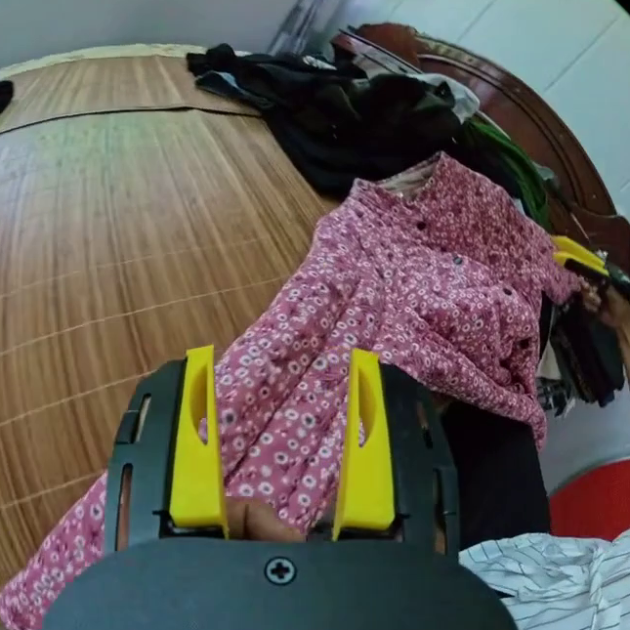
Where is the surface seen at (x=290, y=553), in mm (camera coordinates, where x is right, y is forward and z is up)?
(-4, 42, -48)

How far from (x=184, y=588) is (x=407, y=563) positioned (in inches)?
1.85

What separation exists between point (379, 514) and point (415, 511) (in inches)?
0.43

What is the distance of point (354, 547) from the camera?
0.044 m

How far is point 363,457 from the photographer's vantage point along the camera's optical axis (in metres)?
0.073

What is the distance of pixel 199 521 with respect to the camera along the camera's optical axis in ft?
0.166

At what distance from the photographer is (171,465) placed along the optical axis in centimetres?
6.2

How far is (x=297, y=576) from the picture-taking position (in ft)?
0.124

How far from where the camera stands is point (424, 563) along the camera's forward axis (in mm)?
41

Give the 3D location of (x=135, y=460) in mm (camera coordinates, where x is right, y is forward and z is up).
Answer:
(-51, 60, -40)

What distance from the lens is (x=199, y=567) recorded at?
0.036 meters

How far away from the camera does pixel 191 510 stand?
0.170ft

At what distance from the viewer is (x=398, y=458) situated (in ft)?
0.241

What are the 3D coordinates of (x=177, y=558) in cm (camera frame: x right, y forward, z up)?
(-2.7, 3.7, -4.9)
